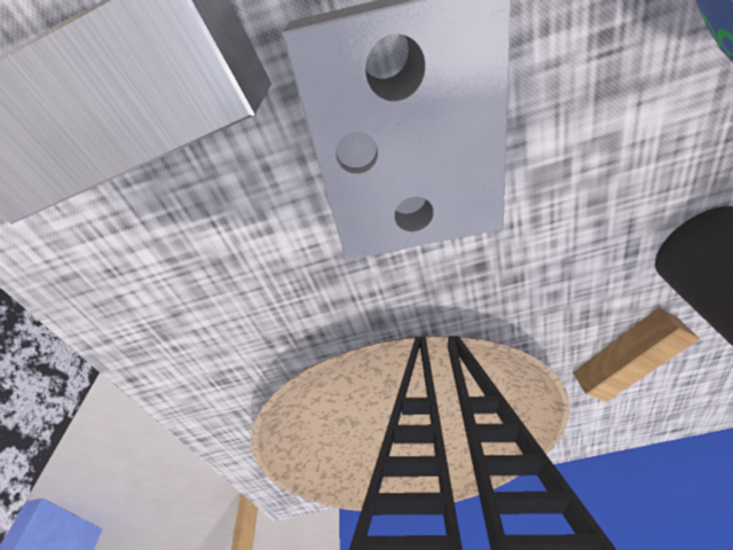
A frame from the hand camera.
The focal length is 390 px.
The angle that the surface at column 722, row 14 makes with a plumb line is 9°.
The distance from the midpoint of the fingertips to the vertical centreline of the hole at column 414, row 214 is 2.1 cm.
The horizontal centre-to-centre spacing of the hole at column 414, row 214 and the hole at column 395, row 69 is 4.4 cm.
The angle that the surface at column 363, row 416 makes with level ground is 0°.
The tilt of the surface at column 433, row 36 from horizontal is 0°.
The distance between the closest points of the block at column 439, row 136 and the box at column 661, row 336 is 13.0 cm.
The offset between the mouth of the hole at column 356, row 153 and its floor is 0.5 cm.
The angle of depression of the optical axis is 52°.
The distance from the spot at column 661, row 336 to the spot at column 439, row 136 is 17.3 cm.
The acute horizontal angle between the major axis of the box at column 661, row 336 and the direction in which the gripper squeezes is 58°.
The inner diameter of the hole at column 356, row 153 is 1.3 cm.
